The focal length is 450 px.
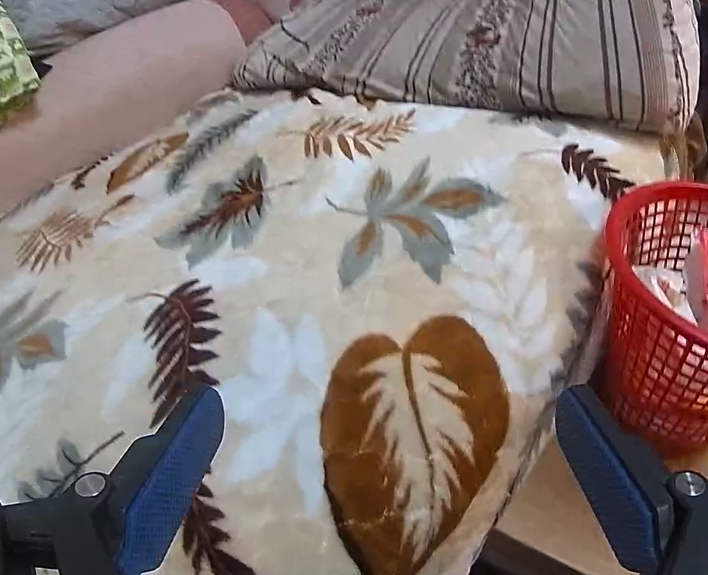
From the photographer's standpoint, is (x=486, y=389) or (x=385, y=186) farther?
(x=385, y=186)

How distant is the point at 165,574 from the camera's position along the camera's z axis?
170 millimetres

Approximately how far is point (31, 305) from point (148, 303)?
0.144 meters

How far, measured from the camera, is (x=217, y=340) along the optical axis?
0.917 feet

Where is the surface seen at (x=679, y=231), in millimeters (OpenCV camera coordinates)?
(296, -48, 332)

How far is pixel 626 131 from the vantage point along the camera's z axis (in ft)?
1.393

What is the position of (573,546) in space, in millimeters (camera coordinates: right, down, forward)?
(168, 209, 285)

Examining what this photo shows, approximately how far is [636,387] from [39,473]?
416 millimetres

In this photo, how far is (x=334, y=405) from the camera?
0.234 metres

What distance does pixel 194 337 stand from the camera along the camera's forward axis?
0.938 ft

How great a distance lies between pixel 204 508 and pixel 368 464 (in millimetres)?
86

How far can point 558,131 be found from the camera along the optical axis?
1.407 feet

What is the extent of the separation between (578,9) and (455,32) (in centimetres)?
18.2

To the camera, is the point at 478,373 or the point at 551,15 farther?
the point at 551,15

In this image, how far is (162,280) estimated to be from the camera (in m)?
0.348

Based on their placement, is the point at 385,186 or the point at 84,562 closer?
the point at 84,562

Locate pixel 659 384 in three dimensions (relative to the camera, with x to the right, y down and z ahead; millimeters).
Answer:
(215, 72, 264)

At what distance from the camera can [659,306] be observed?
0.225 metres

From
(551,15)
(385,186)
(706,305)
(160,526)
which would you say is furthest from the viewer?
(551,15)

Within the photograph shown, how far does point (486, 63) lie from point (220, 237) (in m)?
0.382

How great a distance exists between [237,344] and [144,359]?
6.8 cm

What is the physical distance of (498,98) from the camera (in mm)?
492

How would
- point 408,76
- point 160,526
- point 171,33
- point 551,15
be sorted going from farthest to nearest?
point 171,33
point 408,76
point 551,15
point 160,526
